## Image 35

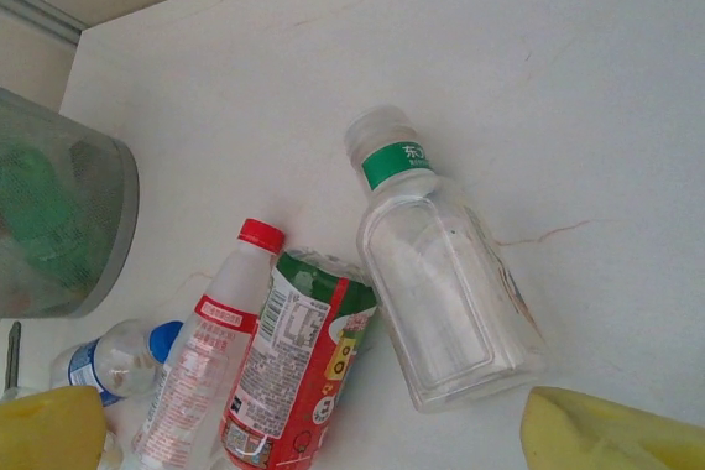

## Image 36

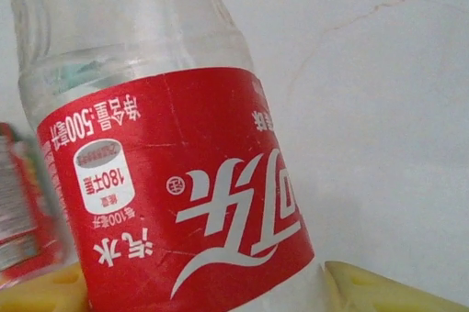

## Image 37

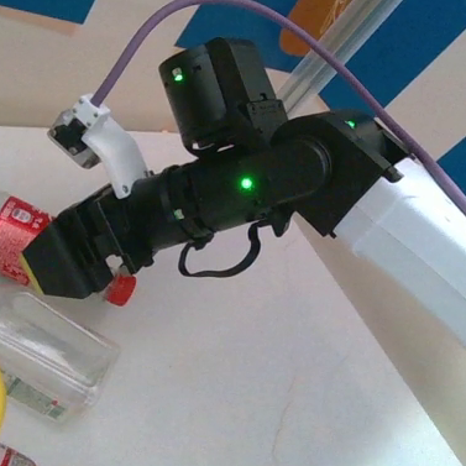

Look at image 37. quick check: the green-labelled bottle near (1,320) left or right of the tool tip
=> Left.
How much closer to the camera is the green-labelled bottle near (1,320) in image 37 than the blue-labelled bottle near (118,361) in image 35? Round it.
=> 5 centimetres.
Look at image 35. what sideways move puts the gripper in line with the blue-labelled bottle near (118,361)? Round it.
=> 15 centimetres left.
